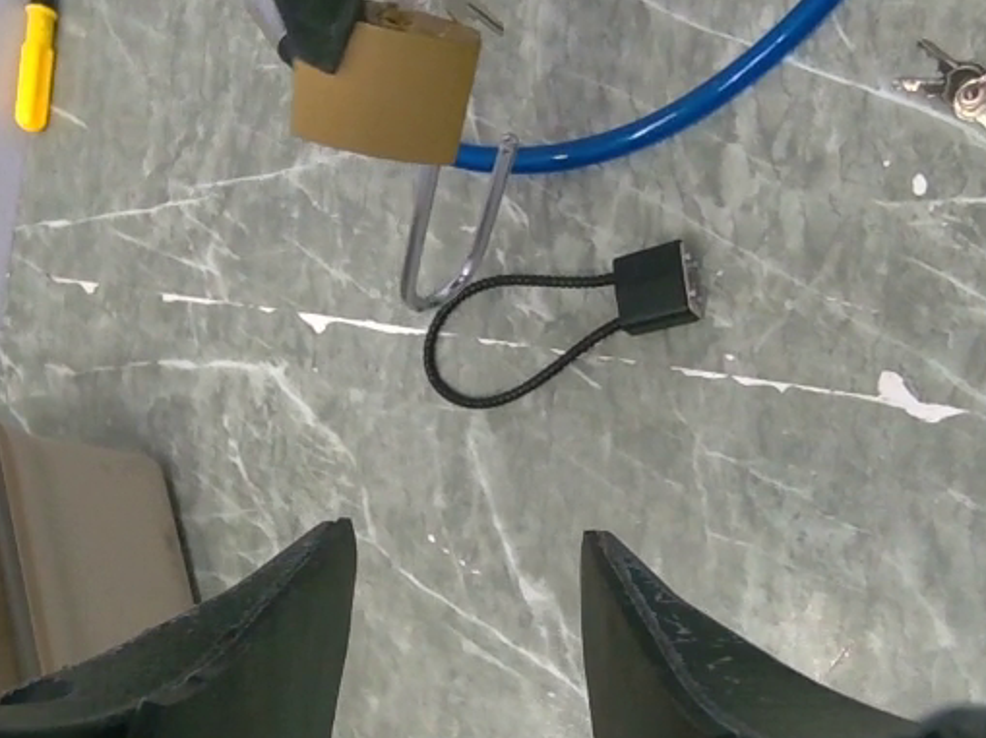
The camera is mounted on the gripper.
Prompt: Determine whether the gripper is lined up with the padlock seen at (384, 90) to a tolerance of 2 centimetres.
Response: No.

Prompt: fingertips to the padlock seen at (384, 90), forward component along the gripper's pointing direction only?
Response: About 17.4 centimetres.

